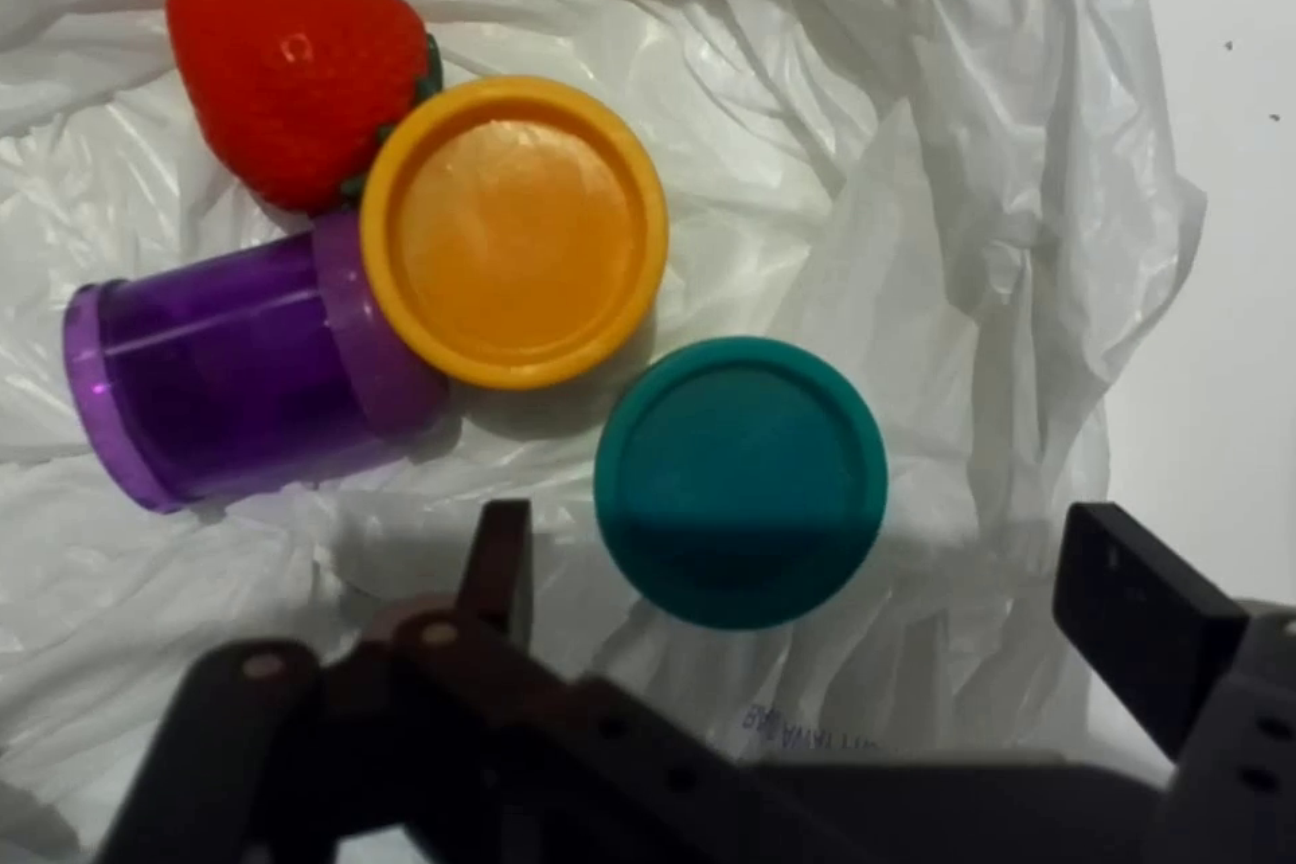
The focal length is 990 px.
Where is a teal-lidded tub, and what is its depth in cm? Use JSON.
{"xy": [741, 483], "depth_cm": 17.4}
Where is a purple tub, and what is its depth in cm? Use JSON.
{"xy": [245, 359], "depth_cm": 17.8}
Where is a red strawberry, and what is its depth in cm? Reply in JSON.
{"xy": [292, 78], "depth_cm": 17.2}
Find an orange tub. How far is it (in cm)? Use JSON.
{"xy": [515, 234], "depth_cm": 16.8}
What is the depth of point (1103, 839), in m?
0.086
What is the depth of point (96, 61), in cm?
20.0
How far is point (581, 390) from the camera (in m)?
0.217
